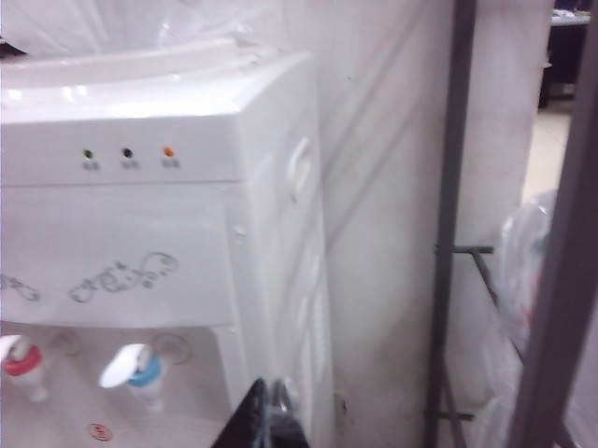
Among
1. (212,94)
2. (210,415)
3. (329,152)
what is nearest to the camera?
(212,94)

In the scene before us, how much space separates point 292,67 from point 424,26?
184mm

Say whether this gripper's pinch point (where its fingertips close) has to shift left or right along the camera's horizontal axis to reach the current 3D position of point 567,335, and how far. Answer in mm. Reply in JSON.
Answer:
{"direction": "right", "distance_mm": 138}

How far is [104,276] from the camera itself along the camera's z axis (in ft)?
0.92

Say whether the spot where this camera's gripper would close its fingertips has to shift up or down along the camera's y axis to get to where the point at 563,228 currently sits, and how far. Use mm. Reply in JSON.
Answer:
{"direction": "up", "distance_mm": 35}

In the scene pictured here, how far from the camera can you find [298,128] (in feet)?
1.27

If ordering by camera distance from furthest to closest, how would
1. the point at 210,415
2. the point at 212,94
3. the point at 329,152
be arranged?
the point at 329,152 > the point at 210,415 > the point at 212,94

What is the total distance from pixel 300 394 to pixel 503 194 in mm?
334

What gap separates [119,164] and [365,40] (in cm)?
33.1

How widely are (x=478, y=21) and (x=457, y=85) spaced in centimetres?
6.5

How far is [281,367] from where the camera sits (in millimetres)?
332

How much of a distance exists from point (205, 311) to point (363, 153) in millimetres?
318

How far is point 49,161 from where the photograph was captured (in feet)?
0.82

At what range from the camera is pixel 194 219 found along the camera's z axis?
0.826 feet

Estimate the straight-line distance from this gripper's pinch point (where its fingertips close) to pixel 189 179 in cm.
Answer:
16.8

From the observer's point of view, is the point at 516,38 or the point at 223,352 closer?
the point at 223,352

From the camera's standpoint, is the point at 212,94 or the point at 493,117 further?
the point at 493,117

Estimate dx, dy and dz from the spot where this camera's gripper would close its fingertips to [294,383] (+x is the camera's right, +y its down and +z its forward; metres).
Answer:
(0.000, 0.109, 0.292)

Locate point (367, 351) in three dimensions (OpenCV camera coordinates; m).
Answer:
(0.099, 0.203, 0.669)

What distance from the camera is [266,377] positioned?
30.7cm

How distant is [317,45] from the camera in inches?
18.90

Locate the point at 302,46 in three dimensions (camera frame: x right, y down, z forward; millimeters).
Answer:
(-2, -200, 483)

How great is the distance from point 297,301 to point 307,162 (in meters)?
0.15

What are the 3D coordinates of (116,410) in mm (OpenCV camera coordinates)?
(-178, 177, 404)

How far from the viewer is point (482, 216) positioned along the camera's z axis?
20.99 inches

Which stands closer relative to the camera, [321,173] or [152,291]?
[152,291]

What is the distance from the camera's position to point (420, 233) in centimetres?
56.2
